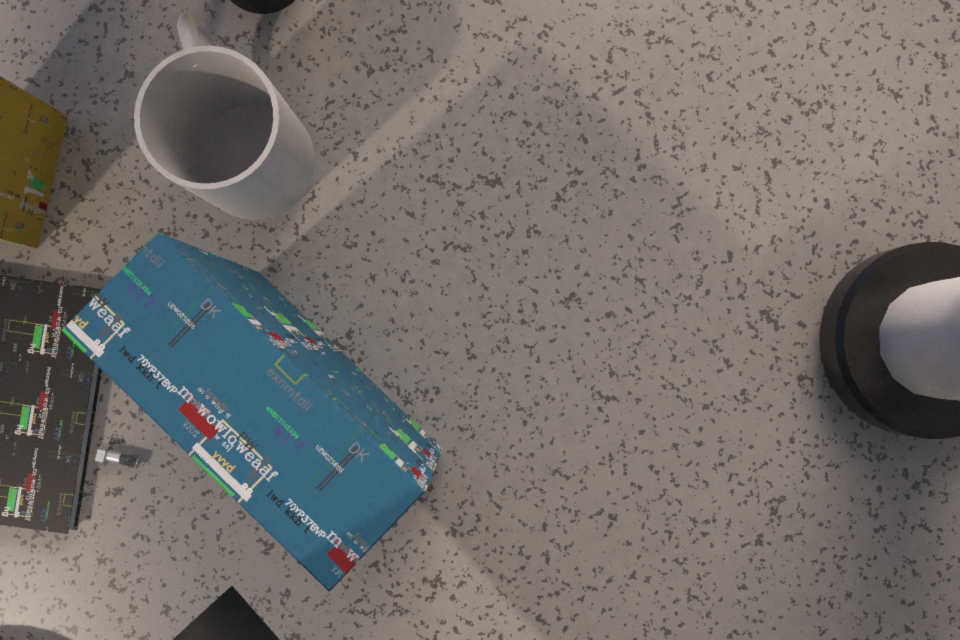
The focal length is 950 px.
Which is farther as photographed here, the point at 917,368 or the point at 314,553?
the point at 917,368

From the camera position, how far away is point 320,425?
1.368 feet

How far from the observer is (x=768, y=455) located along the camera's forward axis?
2.007 ft

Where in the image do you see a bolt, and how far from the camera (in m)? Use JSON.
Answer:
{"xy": [115, 457], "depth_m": 0.601}

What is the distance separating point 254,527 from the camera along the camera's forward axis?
610mm

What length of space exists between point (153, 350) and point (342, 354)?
19.4cm

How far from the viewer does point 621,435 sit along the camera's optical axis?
0.612m

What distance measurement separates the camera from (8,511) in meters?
0.596

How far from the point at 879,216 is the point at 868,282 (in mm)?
62

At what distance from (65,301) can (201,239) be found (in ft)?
0.302

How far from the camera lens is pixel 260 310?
47.4 centimetres

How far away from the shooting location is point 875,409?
0.578 m

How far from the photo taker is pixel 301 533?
16.34 inches

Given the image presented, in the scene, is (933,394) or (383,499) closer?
(383,499)

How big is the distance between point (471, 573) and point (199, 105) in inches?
13.28

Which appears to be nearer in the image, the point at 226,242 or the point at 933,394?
the point at 933,394

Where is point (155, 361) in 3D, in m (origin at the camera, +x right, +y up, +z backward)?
(-0.142, -0.018, -0.418)

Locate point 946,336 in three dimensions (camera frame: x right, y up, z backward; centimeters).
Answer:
(24.3, -0.9, -49.7)
